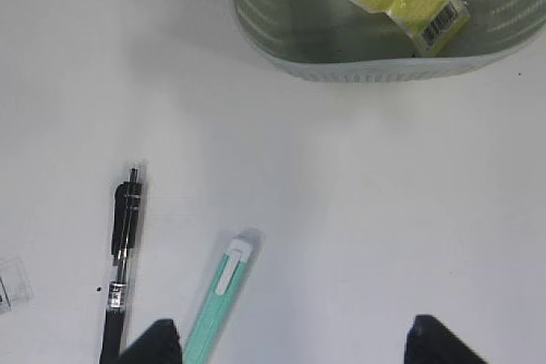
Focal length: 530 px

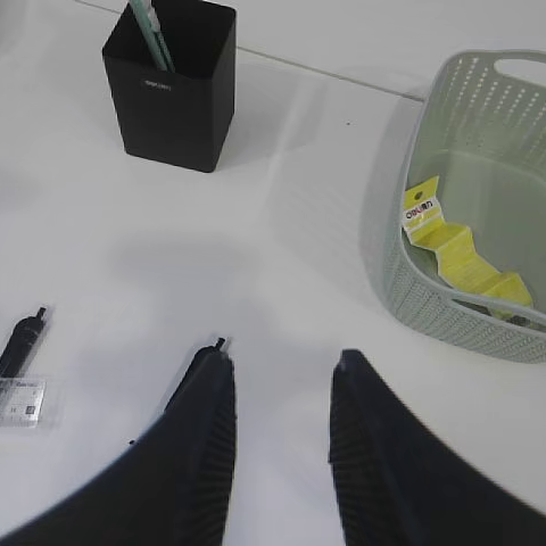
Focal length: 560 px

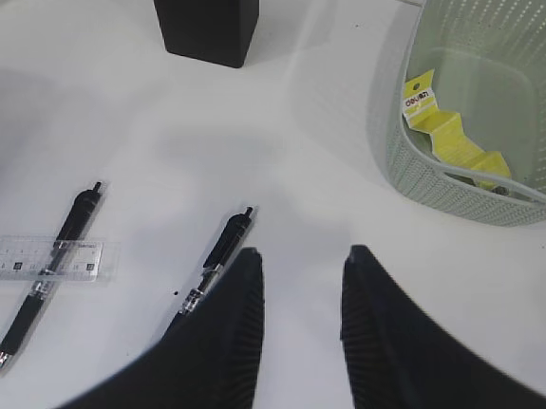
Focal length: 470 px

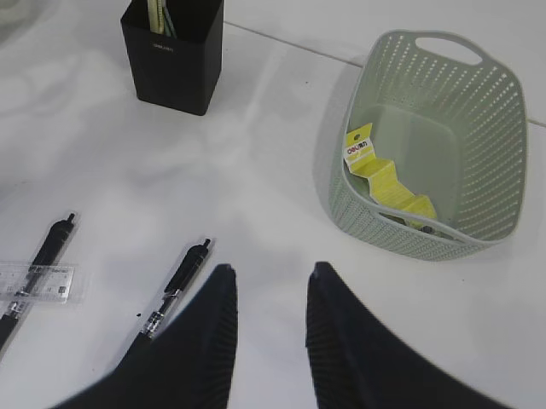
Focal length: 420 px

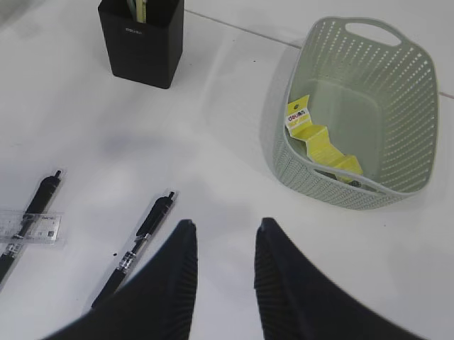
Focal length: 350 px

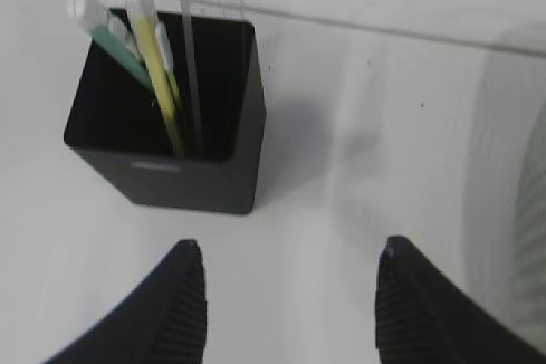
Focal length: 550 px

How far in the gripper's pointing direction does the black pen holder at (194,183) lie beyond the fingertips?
Approximately 128mm.
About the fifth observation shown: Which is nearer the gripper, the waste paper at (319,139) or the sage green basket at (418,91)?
The waste paper.
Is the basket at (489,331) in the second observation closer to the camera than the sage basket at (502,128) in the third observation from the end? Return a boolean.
True
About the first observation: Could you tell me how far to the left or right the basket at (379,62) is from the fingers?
Right: 41mm.
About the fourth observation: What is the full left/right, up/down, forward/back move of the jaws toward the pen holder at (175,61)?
Left: 81mm, then up: 21mm, then forward: 299mm.
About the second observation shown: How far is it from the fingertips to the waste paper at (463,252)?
Approximately 330mm.
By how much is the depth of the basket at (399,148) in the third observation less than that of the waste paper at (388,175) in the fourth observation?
87mm.
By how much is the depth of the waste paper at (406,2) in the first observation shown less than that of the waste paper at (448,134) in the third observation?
114mm.
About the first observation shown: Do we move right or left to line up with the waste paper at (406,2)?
Right.
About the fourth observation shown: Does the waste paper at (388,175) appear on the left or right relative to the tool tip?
Right.
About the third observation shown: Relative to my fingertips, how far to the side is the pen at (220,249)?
Left: 57mm.
